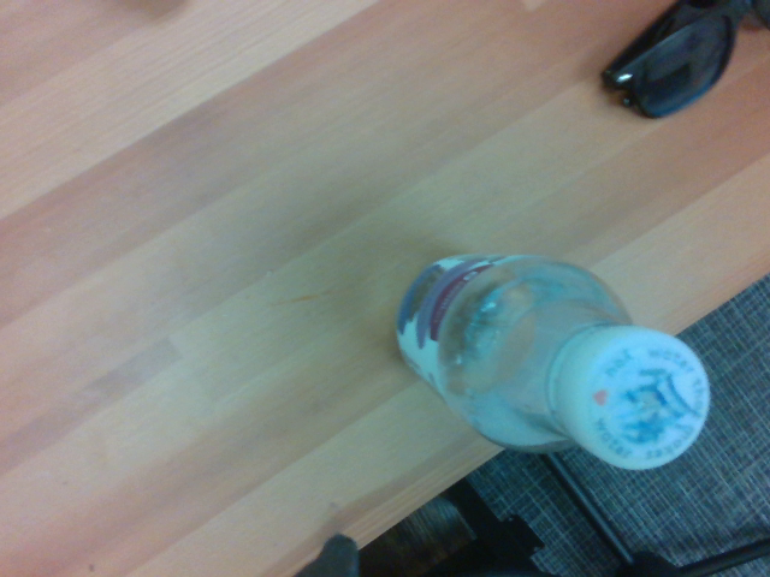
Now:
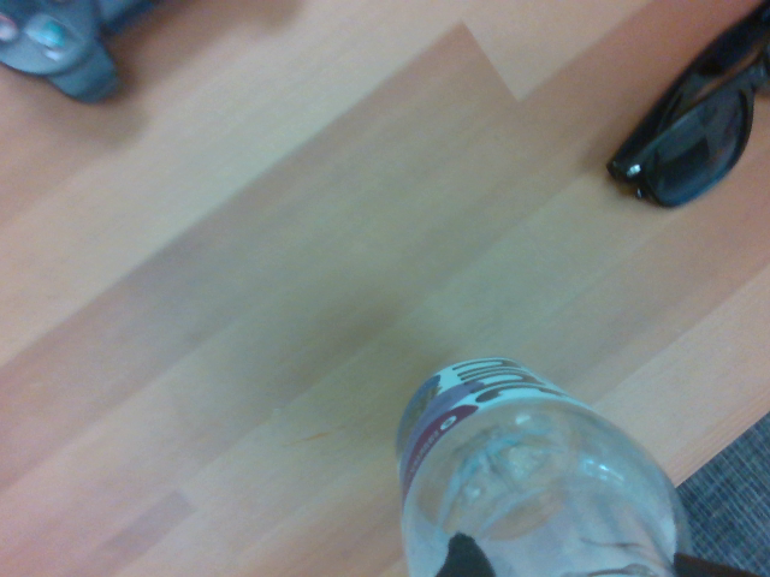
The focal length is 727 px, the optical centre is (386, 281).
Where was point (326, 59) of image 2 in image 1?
out of view
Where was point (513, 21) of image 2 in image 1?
out of view
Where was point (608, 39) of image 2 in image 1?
out of view
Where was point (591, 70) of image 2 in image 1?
out of view
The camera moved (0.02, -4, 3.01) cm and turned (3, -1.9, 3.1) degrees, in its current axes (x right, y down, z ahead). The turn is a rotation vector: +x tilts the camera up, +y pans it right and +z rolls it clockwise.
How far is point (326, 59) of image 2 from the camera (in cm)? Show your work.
In image 1: out of view, so can't triangulate
Depth by eye ≈ 33.8 cm
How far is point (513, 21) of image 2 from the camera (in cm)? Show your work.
In image 1: out of view, so can't triangulate
Depth by eye ≈ 35.1 cm
